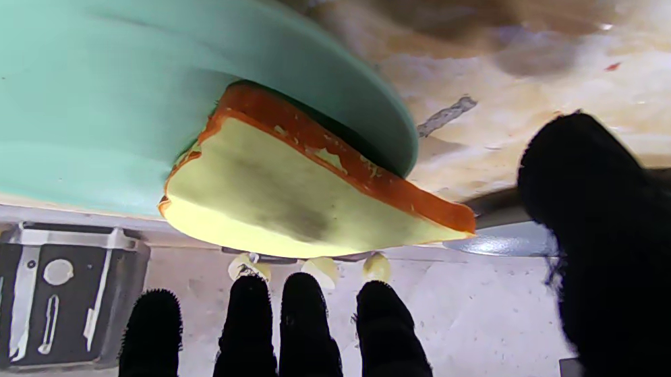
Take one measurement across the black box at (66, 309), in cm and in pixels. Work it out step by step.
Physical size ≈ 11.3 cm
Edges: (62, 368), (74, 225)
Size in pixels = √((74 − 62)² + (368 − 225)²) = 144 px
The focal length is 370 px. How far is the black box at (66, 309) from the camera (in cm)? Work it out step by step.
Depth = focal length × physical size ÷ size in pixels = 370 × 11.3 ÷ 144 = 29.0 cm
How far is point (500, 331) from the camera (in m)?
0.536
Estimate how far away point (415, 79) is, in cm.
11.4
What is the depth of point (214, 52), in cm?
8.8
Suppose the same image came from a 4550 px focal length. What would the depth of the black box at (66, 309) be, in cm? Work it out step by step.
Depth = focal length × physical size ÷ size in pixels = 4550 × 11.3 ÷ 144 = 357.0 cm
